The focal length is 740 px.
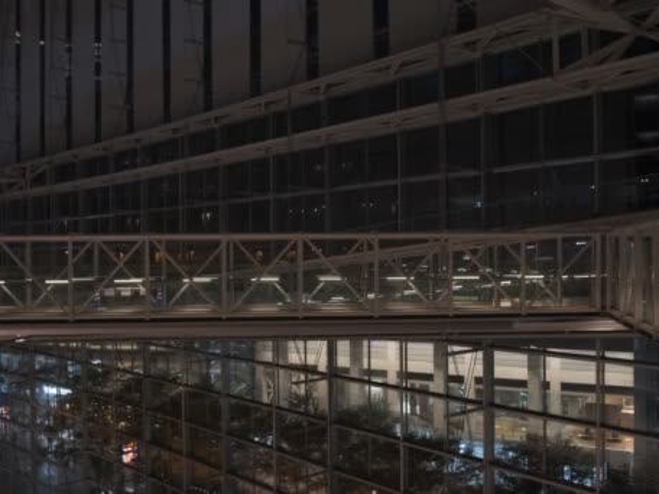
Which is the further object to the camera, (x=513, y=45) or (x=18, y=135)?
(x=18, y=135)

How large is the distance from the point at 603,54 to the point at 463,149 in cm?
457

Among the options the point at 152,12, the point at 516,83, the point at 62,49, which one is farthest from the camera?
the point at 62,49

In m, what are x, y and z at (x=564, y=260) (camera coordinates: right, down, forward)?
(5.02, 0.29, 15.79)

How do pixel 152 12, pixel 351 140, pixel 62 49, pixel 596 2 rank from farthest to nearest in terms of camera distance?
1. pixel 62 49
2. pixel 152 12
3. pixel 351 140
4. pixel 596 2

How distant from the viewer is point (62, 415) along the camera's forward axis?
27042 millimetres

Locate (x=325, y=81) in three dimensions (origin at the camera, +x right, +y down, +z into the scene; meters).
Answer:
(-0.10, -4.54, 20.30)

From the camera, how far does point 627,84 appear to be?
15.6 metres

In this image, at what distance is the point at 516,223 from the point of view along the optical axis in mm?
17381

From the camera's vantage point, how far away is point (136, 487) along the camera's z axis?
23.3 metres

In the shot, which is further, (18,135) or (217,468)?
(18,135)

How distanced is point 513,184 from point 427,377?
16.4ft

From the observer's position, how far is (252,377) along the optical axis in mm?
21263

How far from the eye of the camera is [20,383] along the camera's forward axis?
2975cm

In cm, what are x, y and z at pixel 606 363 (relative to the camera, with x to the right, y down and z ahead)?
(536, 225, 1429)

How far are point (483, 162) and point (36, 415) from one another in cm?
1963

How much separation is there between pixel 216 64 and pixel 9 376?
1581 centimetres

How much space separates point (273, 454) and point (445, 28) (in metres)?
12.0

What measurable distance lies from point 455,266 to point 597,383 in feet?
11.8

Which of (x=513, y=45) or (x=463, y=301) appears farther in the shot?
(x=513, y=45)

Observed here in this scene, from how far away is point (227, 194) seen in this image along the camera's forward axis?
24.9 meters

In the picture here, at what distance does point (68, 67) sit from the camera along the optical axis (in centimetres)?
3266

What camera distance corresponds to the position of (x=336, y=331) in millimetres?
12796
